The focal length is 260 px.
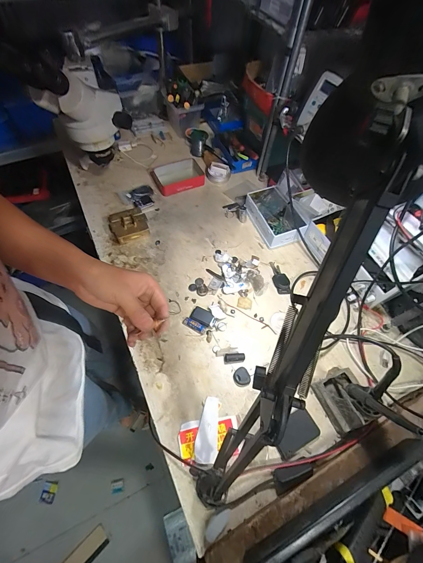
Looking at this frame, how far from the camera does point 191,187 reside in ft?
2.40

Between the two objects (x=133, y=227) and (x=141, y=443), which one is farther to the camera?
(x=141, y=443)

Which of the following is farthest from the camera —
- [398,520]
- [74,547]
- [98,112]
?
[74,547]

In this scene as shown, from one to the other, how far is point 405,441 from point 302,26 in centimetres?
77.8

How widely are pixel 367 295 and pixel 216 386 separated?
351 millimetres

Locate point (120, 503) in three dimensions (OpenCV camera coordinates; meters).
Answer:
(-0.340, 0.826, 0.960)

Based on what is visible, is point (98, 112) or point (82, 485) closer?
point (98, 112)

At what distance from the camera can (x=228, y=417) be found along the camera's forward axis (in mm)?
464

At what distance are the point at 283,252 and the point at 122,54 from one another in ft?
3.01

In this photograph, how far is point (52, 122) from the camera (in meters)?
0.83

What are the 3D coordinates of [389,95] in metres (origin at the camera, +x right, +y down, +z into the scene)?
(0.110, -0.115, 0.159)

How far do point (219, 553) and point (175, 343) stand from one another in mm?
314

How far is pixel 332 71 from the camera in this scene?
0.47m

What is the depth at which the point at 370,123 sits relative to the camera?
14.4 cm

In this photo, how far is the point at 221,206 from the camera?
71.3cm

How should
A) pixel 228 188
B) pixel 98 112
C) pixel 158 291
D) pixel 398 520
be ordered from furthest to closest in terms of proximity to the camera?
pixel 228 188 > pixel 98 112 > pixel 398 520 > pixel 158 291

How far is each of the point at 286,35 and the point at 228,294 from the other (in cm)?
52.8

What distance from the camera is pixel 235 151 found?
0.74 meters

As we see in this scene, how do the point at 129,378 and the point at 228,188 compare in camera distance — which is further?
the point at 129,378

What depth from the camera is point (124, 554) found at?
89.4cm

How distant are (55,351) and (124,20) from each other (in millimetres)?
963

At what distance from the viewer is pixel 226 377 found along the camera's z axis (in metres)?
0.50

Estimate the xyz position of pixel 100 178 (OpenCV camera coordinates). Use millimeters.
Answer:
(-321, -298, 745)
